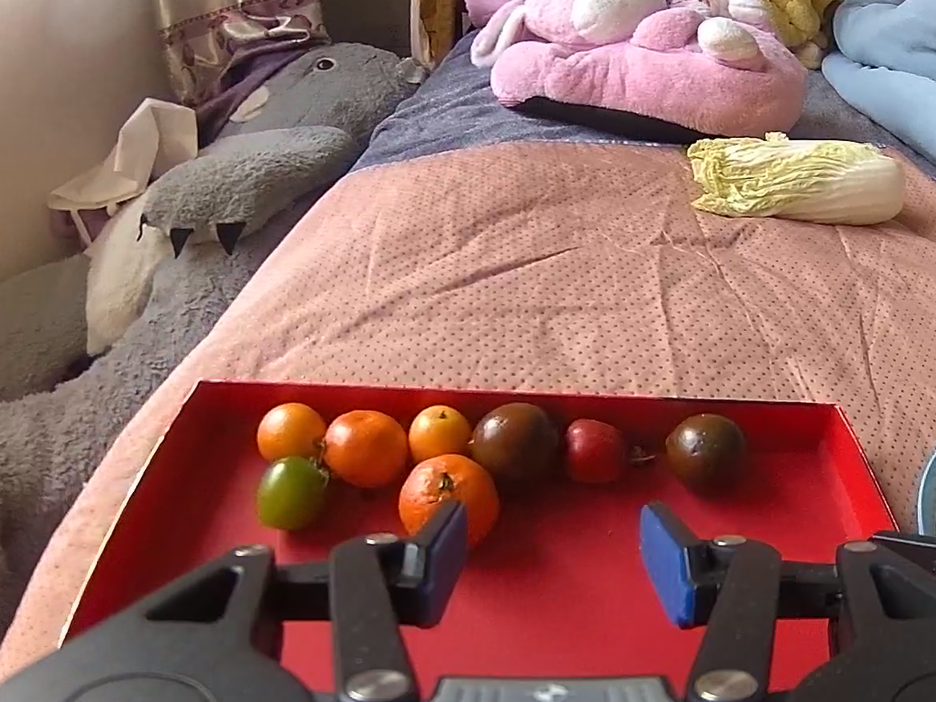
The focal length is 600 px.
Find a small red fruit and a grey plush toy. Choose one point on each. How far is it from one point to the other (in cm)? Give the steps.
Small red fruit: at (595, 450), depth ≈ 26.1 cm
Grey plush toy: at (169, 270), depth ≈ 68.4 cm
Difference across the image ≈ 57.0 cm
Depth difference = 68.4 − 26.1 = 42.3 cm
Straight-line distance = √(difference across the image² + depth difference²) = √(57.0² + 42.3²) = 71.0 cm
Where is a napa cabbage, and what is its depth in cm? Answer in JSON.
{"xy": [801, 179], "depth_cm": 46.9}
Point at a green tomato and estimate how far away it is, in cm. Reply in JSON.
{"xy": [290, 492], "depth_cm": 22.8}
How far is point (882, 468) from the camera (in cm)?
28.6
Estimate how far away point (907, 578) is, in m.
0.079
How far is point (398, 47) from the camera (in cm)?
133.0
